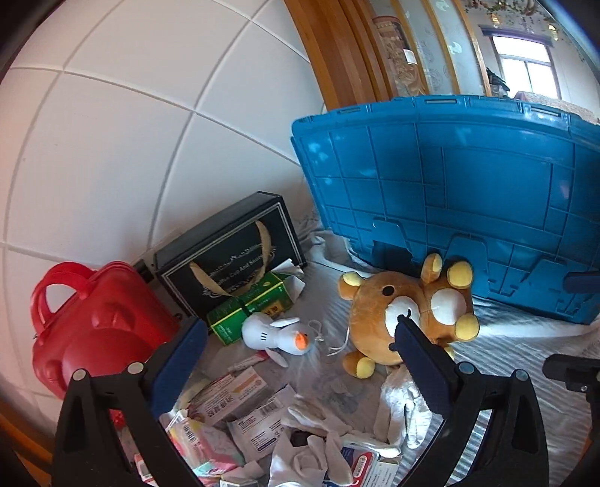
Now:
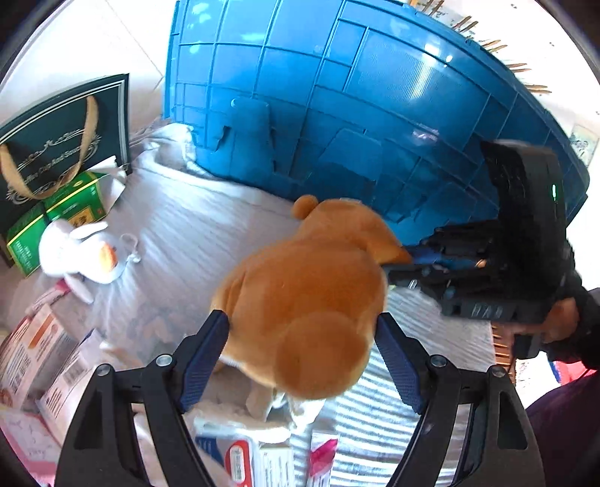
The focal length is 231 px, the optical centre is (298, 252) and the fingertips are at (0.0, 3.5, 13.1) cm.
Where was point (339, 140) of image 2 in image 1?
[454, 244]
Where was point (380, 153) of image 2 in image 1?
[484, 249]
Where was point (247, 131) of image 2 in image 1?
[391, 243]
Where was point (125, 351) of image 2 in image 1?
[309, 398]
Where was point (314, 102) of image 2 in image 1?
[429, 217]
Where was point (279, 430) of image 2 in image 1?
[392, 450]
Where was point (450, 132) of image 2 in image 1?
[530, 218]
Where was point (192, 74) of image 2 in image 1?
[335, 200]
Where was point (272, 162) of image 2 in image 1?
[413, 263]
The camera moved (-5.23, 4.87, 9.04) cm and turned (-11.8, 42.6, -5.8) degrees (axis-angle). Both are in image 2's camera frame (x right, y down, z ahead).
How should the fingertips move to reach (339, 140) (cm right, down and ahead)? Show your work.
In image 1: (454, 244)
Lens distortion: too large to triangulate
Estimated depth ≈ 19.4 cm
Right of the camera ≈ 3.9 cm
Down from the camera ≈ -10.5 cm
Offset = (right, down, depth) − fingertips = (3.9, -10.5, 19.4) − (0.0, 3.5, 13.1) = (3.9, -14.0, 6.3) cm
Between the fingers? no
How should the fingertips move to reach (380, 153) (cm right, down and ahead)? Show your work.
In image 1: (484, 249)
Lens distortion: too large to triangulate
Estimated depth ≈ 19.0 cm
Right of the camera ≈ 7.6 cm
Down from the camera ≈ -9.2 cm
Offset = (right, down, depth) − fingertips = (7.6, -9.2, 19.0) − (0.0, 3.5, 13.1) = (7.6, -12.7, 5.9) cm
Between the fingers? no
